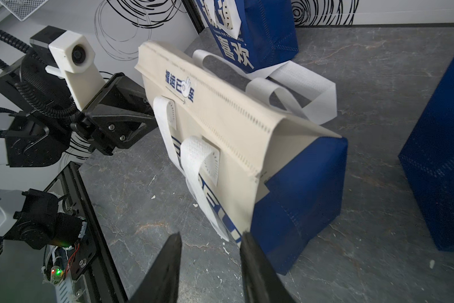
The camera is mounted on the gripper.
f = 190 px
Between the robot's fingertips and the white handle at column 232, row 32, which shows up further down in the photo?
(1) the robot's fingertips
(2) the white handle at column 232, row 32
(1)

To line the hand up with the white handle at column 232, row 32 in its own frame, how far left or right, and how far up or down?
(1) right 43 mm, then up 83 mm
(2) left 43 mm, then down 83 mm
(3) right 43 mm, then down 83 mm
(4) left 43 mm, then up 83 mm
(1)

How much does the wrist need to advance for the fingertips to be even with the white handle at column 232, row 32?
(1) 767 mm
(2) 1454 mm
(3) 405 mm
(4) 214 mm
(3)

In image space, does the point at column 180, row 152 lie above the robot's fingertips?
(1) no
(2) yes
(2)

